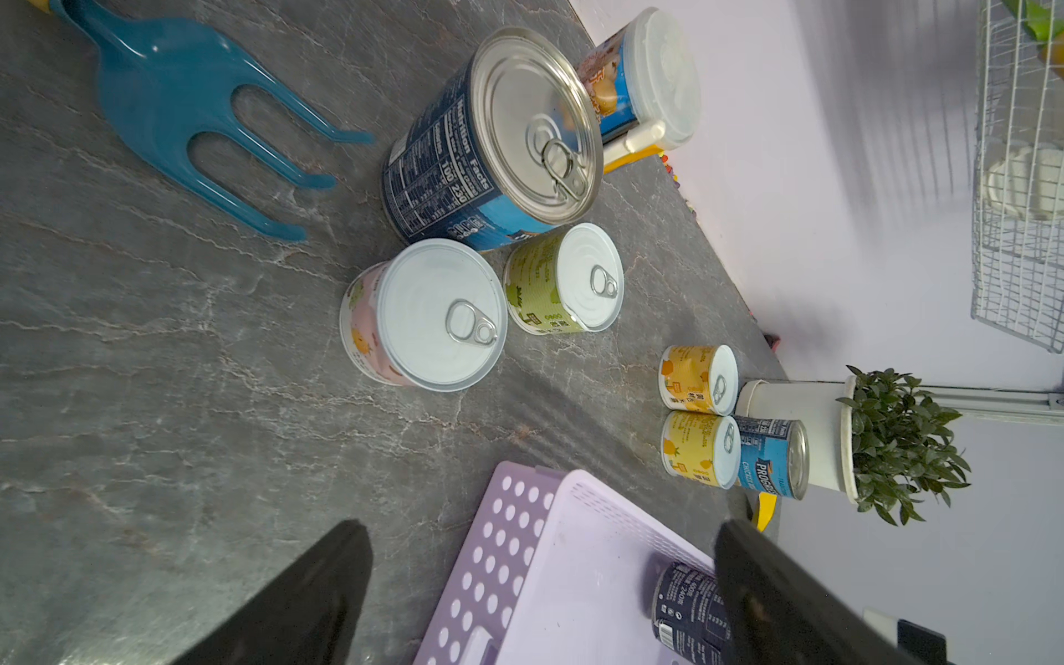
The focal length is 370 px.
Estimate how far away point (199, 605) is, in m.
0.17
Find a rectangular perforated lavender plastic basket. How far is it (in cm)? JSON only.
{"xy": [563, 557], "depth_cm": 32.6}
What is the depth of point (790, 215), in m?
0.51
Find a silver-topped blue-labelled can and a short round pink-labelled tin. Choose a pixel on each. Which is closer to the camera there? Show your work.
Silver-topped blue-labelled can: at (493, 169), depth ≈ 16.0 cm
Short round pink-labelled tin: at (423, 310), depth ≈ 18.7 cm
Depths: 16.0 < 18.7
Answer: silver-topped blue-labelled can
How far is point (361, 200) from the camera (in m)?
0.23
